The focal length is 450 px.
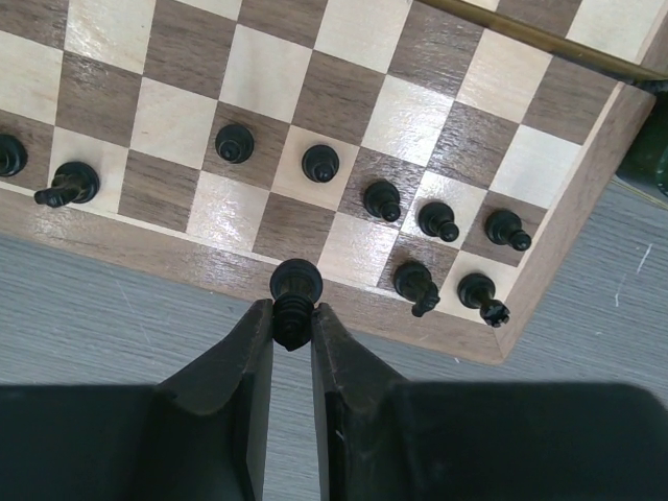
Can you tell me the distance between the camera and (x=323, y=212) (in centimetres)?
20.1

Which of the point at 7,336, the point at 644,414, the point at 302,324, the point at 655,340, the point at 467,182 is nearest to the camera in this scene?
the point at 644,414

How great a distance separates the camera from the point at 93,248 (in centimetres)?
19.6

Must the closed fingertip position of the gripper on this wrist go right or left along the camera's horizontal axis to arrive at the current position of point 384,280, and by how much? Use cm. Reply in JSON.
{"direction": "right", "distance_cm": 3.8}

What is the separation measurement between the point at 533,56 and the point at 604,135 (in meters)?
0.048

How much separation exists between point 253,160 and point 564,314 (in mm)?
195

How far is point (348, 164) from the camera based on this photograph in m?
0.194

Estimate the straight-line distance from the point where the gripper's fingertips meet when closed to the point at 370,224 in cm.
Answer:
7.2

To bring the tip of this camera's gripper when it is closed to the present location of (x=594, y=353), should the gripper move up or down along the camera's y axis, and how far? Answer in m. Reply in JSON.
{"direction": "down", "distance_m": 0.041}

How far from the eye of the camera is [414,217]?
20.7 centimetres

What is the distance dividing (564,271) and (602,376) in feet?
0.264

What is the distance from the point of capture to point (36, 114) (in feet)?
0.567

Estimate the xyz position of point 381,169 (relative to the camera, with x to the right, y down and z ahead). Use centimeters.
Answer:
(2.0, -3.5, 19.7)

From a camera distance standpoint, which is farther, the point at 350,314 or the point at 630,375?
the point at 630,375

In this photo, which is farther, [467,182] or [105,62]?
[467,182]

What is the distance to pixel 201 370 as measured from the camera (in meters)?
0.086

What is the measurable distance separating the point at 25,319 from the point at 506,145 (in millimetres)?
257

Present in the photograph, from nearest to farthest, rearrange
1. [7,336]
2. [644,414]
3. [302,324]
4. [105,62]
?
1. [644,414]
2. [302,324]
3. [105,62]
4. [7,336]

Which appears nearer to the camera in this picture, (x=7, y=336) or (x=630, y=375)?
(x=7, y=336)

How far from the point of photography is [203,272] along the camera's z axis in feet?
0.676

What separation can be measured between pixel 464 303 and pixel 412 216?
0.050 metres

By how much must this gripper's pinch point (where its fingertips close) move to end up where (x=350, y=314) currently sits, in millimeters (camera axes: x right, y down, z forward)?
(22, 12, 74)

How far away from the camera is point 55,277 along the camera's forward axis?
0.740 ft

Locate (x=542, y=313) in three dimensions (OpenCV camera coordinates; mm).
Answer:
(117, 36, 262)

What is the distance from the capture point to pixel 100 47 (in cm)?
16.7

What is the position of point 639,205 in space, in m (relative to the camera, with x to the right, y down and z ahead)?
(0.157, -0.023, 0.244)

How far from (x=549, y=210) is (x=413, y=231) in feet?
0.203
